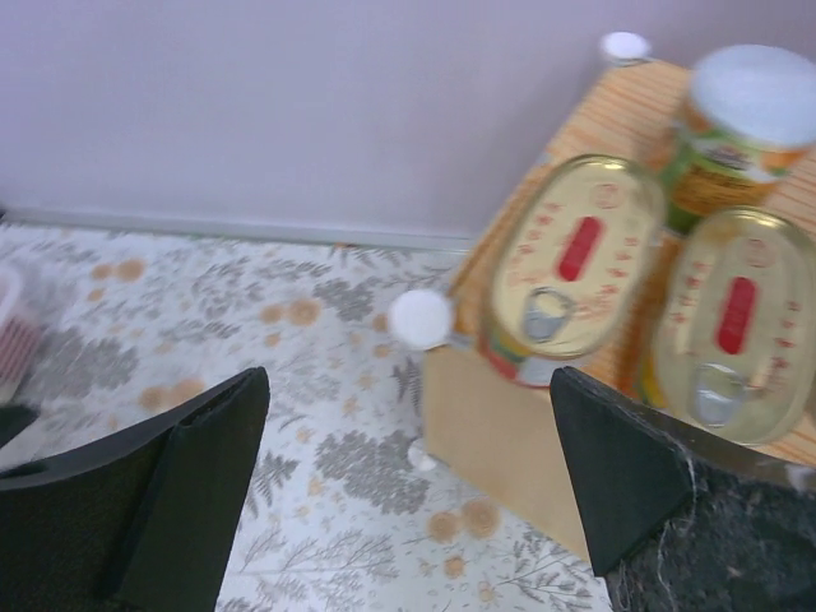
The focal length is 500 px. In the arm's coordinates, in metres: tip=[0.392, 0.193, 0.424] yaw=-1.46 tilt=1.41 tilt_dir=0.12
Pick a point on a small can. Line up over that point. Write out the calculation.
Small can: at (570, 267)
Going straight down, the gripper lands at: (426, 540)
Offset right in the picture ≈ 0.079 m
Offset up in the picture ≈ 0.092 m
Picture right, in the arm's axes = (cos(yaw), sin(yaw)) = (cos(-1.46), sin(-1.46)) = (0.111, -0.994)
Picture up, in the arm's axes = (-sin(yaw), cos(yaw)) = (0.994, 0.111)
Move = offset right * picture right + offset up * picture up = 0.079 * (0.111, -0.994) + 0.092 * (0.994, 0.111) = (0.100, -0.068) m
New position = tip + move = (0.392, 0.193) + (0.100, -0.068) = (0.492, 0.125) m
Length of the move = sqrt(0.100^2 + (-0.068)^2) = 0.121 m
Lined up already (within 0.02 m)? 0.121 >= 0.02, so no
